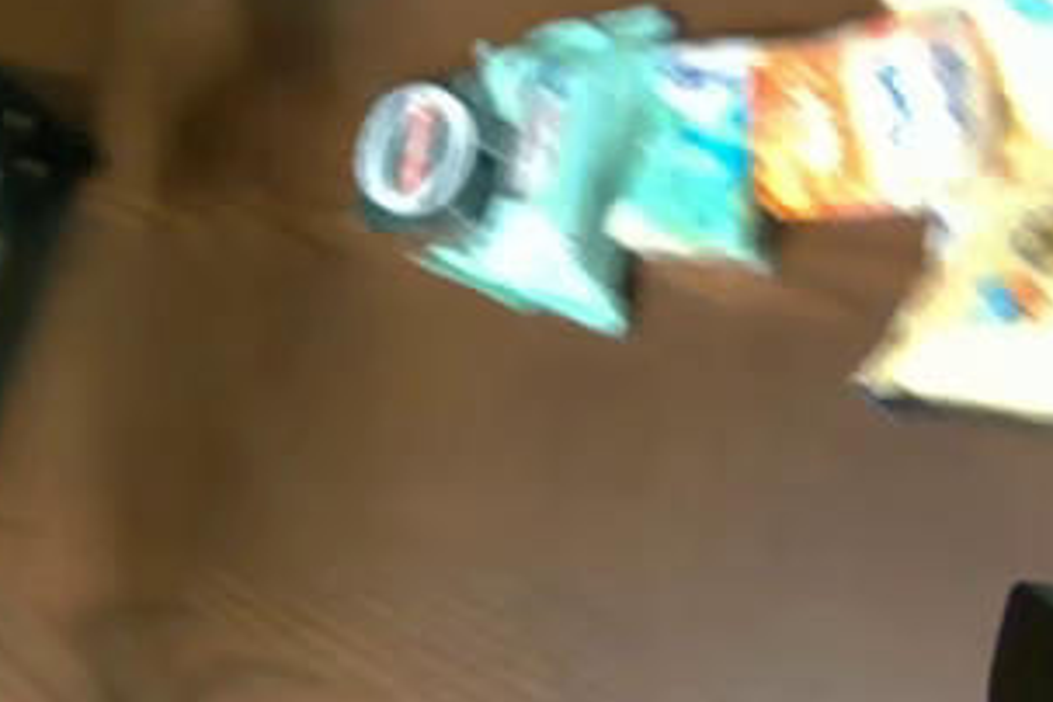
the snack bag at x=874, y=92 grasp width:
2.8 in.
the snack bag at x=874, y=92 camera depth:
12.8 in.
